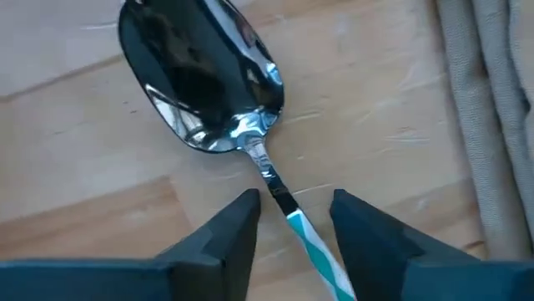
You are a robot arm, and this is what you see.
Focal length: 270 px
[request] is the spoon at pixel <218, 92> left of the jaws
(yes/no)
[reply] Yes.
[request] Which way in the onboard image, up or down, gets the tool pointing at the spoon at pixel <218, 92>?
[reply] Up.
